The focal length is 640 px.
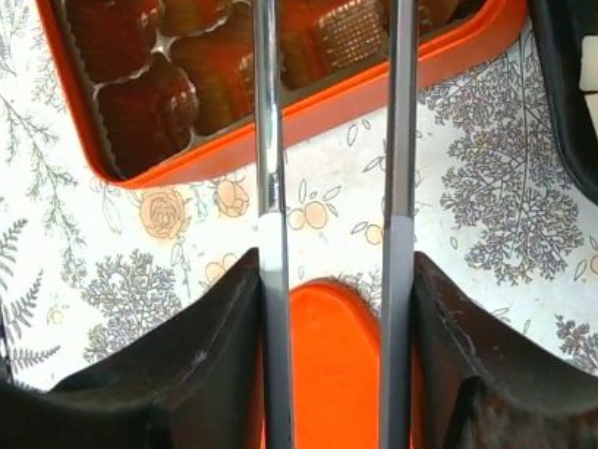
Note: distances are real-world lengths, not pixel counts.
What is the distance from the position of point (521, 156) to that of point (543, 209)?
24mm

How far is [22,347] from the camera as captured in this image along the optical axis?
369mm

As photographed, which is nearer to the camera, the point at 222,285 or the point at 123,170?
the point at 222,285

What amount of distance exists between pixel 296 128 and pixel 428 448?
0.589 ft

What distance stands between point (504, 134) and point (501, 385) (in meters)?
0.210

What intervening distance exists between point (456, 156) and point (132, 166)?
5.47 inches

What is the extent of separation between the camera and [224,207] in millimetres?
315

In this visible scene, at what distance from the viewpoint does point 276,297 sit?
12.2 cm

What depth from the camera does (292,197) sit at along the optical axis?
302 millimetres

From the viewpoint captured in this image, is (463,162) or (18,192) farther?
(18,192)

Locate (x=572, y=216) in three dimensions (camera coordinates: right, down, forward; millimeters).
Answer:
(114, -3, 258)

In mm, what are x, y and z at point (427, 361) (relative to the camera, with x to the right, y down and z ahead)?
(22, 23, 108)

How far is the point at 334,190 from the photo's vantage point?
0.294 metres

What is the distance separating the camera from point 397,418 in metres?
0.114

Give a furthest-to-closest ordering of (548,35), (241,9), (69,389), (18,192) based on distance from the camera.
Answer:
(18,192) > (241,9) > (548,35) > (69,389)

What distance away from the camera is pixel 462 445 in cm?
7.8

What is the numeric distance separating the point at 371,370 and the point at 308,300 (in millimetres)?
42

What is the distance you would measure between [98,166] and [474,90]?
0.528ft

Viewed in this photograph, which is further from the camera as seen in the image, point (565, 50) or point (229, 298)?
point (565, 50)

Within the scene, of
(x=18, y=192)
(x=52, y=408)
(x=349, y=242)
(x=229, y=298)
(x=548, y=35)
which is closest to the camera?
(x=52, y=408)

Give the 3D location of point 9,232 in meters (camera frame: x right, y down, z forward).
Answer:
(-0.161, 0.004, 0.364)

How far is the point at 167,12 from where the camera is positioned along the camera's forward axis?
0.281 metres

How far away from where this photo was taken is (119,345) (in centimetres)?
34.6
